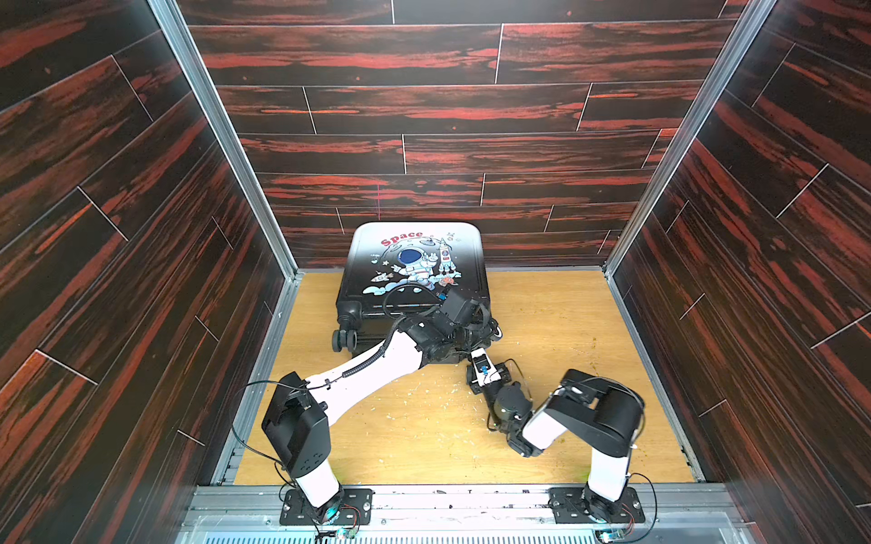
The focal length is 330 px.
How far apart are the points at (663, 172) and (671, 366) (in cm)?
55.0
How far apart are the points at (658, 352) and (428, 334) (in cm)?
81.0
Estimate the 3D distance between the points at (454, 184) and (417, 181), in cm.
10.8
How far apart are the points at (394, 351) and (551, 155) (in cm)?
72.5
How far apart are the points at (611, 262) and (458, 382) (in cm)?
73.5
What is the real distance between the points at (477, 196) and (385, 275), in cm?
38.3
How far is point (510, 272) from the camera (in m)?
1.224
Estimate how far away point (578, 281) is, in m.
1.194
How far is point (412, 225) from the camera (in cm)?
104.8
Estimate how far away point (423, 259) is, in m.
0.921
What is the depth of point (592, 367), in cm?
97.4
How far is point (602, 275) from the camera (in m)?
1.219
